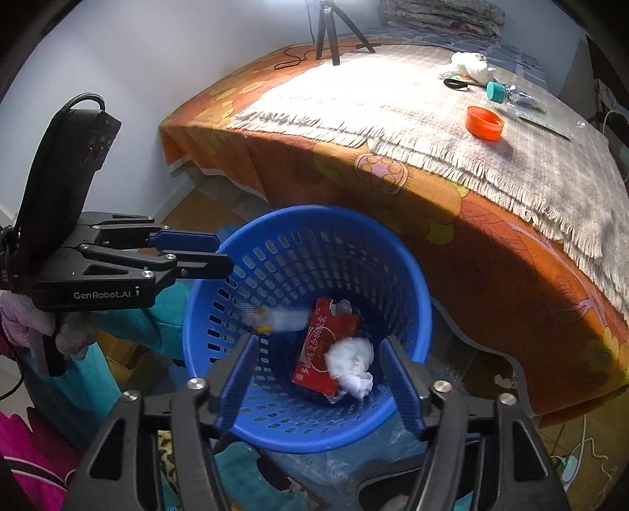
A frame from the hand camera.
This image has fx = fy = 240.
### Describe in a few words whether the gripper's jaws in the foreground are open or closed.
Open, with the jaws apart

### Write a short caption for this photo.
Gripper above a basket of litter beside a bed

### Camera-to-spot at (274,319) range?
14.5 inches

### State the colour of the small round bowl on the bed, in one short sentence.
The small bowl is orange.

